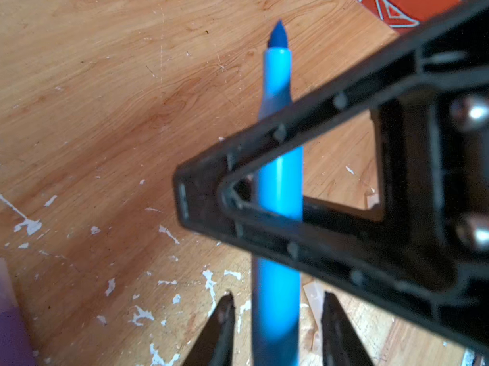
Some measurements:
Input: Tell me how the hand must move, in its own frame, to be at the blue pen near (275, 79). [cm]
Output: 0.2 right / 6.9 up / 2.7 forward
